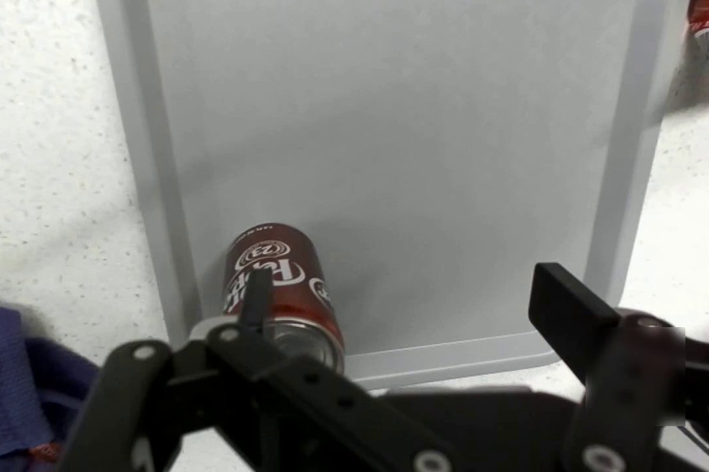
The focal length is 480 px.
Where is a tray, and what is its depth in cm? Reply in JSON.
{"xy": [400, 132], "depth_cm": 28.0}
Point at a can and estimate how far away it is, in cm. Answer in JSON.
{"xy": [308, 295], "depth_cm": 21.7}
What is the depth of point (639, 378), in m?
0.088
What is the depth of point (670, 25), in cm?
26.3
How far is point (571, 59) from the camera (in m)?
0.277
